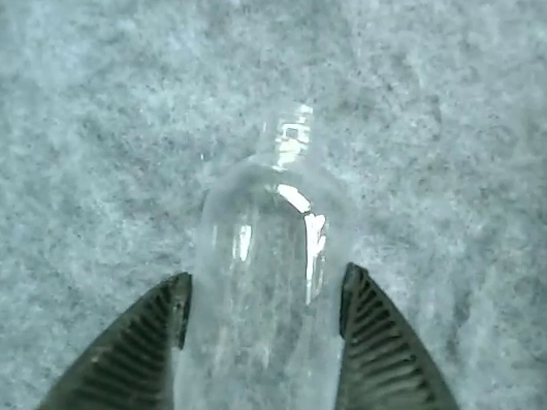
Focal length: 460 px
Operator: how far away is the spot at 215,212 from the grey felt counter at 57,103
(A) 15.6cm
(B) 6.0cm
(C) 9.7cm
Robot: B
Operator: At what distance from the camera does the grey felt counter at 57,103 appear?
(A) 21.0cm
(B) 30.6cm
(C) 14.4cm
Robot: C
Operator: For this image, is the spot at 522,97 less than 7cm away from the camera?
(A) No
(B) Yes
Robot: A
